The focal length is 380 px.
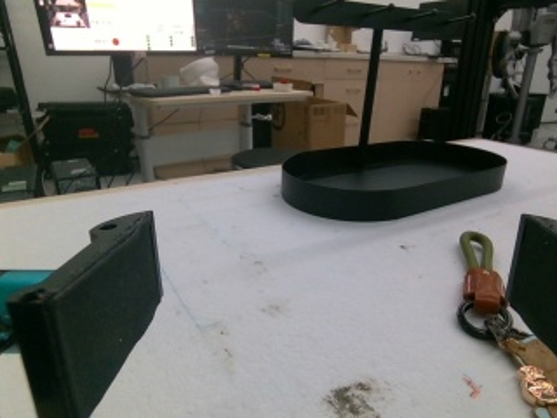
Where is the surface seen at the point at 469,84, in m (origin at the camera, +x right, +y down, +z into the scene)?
(0.759, -0.495, 1.461)

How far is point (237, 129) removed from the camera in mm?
2059

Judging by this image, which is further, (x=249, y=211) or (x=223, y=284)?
(x=249, y=211)

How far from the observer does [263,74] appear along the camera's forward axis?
7.717 feet

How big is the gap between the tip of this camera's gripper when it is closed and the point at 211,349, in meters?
0.111

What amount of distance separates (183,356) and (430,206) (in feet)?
0.897

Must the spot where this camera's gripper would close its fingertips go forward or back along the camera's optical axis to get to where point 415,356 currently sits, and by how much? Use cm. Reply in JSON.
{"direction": "forward", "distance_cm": 7.1}

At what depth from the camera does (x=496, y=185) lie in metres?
0.419

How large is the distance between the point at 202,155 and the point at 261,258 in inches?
69.56

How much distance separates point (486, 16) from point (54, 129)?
2457mm

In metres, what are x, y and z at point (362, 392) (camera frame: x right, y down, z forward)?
(0.037, 0.081, 0.164)

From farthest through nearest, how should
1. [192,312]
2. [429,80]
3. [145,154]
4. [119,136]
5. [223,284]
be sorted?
[429,80] → [119,136] → [145,154] → [223,284] → [192,312]

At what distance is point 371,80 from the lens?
0.450 metres

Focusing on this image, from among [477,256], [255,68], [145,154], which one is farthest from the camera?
[255,68]

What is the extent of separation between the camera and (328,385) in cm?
16.8

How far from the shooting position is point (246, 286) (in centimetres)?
24.3

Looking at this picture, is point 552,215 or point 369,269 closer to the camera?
point 369,269

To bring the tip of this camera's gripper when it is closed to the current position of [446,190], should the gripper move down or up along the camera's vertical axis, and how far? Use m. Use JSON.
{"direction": "up", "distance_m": 0.026}

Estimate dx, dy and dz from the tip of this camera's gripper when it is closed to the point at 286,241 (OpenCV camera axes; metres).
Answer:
(-0.008, 0.018, 0.190)

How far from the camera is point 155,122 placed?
7.679 ft

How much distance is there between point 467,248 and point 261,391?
0.189 meters

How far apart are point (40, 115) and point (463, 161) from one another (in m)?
2.920

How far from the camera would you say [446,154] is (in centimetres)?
52.7

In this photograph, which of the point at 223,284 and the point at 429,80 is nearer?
the point at 223,284

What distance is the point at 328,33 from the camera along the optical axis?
278.3 centimetres

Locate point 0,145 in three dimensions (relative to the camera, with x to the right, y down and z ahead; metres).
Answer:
(-1.599, -0.367, 2.242)

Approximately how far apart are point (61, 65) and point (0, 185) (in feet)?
5.464
